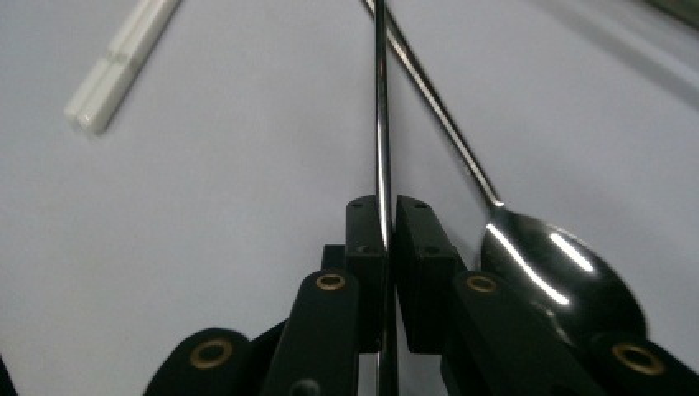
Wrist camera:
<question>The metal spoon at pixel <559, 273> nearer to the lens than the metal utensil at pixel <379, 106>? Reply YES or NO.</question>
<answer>YES</answer>
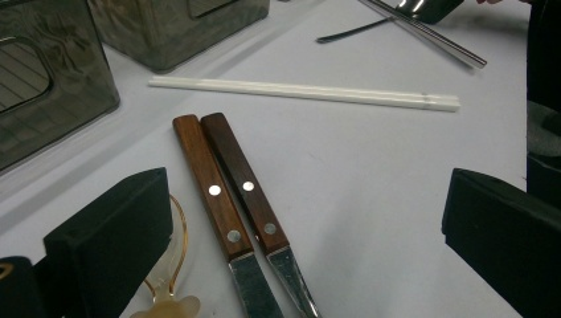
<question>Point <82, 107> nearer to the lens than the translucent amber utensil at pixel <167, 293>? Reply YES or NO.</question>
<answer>NO</answer>
